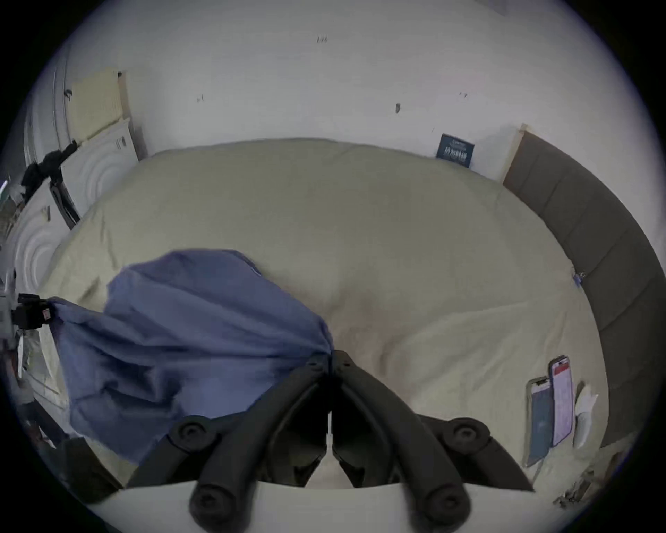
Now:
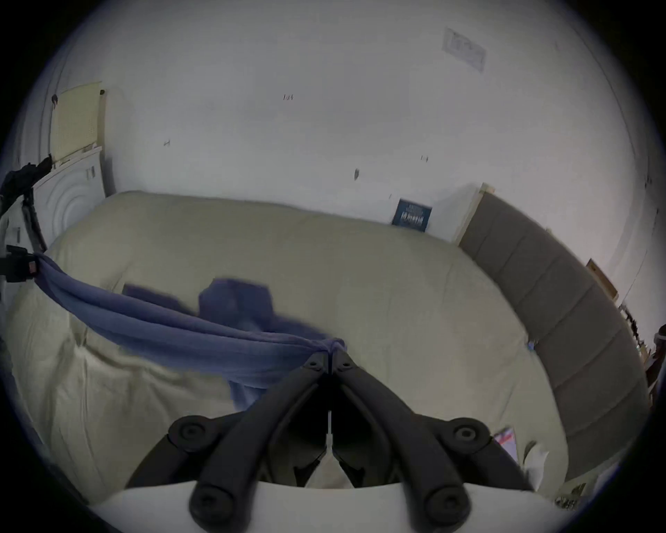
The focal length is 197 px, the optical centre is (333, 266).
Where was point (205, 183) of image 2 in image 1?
[244, 130]
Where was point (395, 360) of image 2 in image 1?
[457, 255]
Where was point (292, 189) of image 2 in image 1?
[334, 125]
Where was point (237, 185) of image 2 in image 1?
[278, 127]
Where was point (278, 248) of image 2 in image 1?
[331, 165]
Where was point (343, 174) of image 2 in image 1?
[384, 109]
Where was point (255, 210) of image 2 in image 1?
[300, 142]
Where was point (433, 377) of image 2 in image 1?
[494, 277]
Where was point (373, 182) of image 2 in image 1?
[415, 116]
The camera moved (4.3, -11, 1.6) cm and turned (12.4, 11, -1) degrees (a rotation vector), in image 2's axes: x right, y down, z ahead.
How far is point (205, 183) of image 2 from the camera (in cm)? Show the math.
Match in image 1: (244, 130)
Lens distortion: too large to triangulate
Depth by eye ~ 77.6 cm
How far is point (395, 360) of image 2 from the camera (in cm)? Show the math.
Match in image 1: (457, 255)
Lens distortion: too large to triangulate
Depth by eye ~ 30.5 cm
